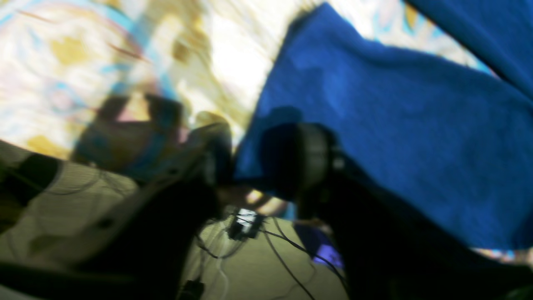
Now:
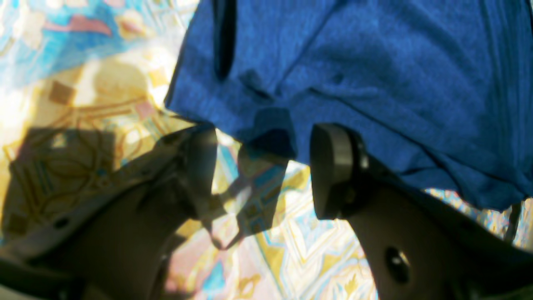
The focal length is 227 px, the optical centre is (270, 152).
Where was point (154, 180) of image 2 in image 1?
on the gripper
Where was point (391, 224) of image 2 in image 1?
on the gripper
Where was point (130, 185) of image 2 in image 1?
on the gripper
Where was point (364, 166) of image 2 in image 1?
on the gripper
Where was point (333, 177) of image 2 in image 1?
on the gripper
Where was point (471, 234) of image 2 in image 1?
on the gripper
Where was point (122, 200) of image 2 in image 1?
on the gripper
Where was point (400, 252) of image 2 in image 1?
on the gripper
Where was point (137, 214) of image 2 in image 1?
on the gripper
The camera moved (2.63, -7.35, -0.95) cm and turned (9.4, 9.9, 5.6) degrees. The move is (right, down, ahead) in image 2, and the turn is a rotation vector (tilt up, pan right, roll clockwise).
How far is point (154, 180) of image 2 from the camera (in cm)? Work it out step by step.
In image 1: it moves with the camera, so can't triangulate
Estimated depth: about 7.2 cm
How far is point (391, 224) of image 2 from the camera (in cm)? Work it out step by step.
In image 1: it moves with the camera, so can't triangulate
Estimated depth: about 7.0 cm
